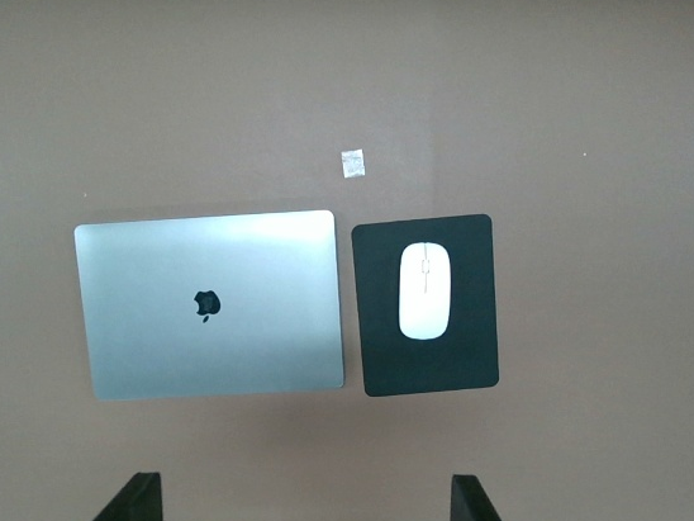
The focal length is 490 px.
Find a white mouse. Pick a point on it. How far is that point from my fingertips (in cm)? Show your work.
Where the fingertips would meet: pixel (307, 486), depth: about 16.4 cm
White mouse: pixel (426, 260), depth: about 57.3 cm
Forward = object depth - fingertip depth = 57.3 - 16.4 = 40.9 cm
Right of the fingertips: about 11.3 cm
Down from the fingertips: about -10.9 cm
Straight-line distance = sqrt(forward^2 + right^2 + down^2) = sqrt(40.9^2 + 11.3^2 + (-10.9)^2) = 43.8 cm
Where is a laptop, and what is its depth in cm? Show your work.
Location: (203, 304)
Edge pixels: (84, 314), (338, 299)
Size in the image = sqrt((338 - 84)^2 + (314 - 299)^2) = 254 px
Actual size: about 30.3 cm
Distance = focal length * actual size / size in the image = 490 * 30.3 / 254 = 58.5 cm
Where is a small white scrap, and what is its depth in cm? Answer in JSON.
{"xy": [352, 159], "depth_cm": 56.1}
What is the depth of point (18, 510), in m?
0.62
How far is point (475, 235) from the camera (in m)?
0.57
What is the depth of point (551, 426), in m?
0.60
